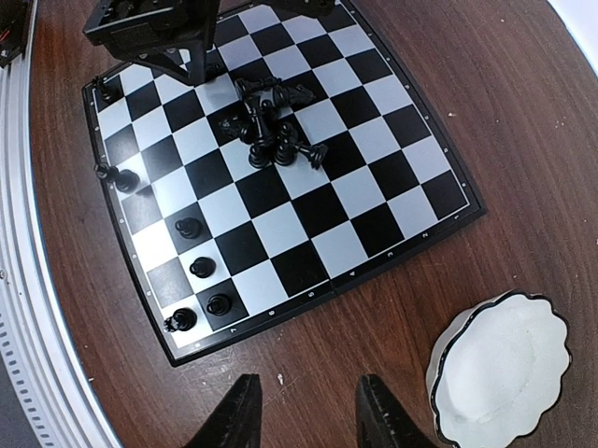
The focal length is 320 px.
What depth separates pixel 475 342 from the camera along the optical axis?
8.70 inches

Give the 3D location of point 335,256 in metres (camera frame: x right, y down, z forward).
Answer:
(0.023, 0.025, 0.228)

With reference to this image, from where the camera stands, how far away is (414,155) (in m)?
0.24

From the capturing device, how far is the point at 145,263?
0.742ft

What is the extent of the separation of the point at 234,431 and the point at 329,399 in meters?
0.19

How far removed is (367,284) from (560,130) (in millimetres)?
277

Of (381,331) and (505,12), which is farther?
(505,12)

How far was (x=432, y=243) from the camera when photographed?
0.23 m

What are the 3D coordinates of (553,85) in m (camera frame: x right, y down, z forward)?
(0.292, -0.159, 0.267)

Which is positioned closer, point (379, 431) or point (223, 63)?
point (379, 431)

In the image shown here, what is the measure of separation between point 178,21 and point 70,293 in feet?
0.83

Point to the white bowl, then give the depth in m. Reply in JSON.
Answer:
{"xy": [500, 374], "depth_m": 0.223}

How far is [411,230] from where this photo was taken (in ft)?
0.75

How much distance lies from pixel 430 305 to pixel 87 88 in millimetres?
378

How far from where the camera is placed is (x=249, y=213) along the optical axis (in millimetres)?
231

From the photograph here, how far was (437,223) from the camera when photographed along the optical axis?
0.756 feet

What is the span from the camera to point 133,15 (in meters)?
0.13

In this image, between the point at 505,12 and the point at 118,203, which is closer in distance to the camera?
the point at 118,203
